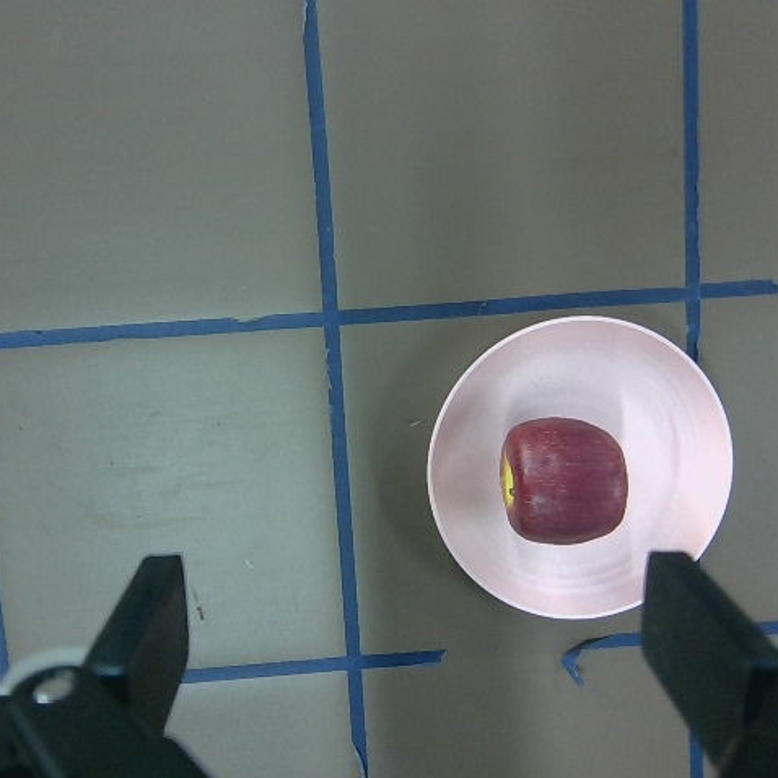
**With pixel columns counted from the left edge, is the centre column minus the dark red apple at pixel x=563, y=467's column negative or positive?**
Negative

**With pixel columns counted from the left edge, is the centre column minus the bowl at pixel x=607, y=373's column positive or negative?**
Negative

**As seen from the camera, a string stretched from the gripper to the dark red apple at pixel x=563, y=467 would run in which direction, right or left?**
Right

